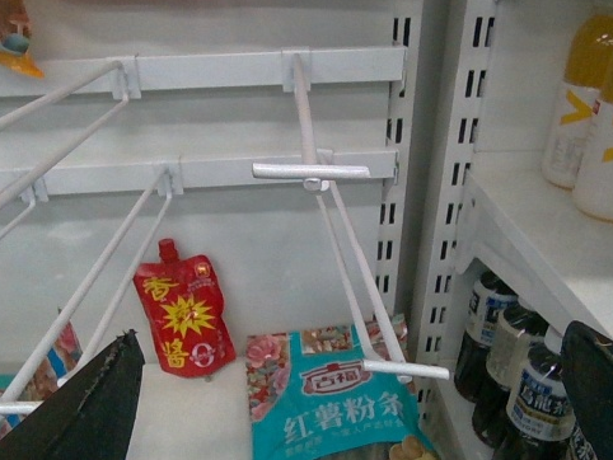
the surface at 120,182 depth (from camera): 494 millimetres
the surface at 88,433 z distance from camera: 76 millimetres
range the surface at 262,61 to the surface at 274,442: 364 millimetres
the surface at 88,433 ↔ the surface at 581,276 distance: 385 millimetres
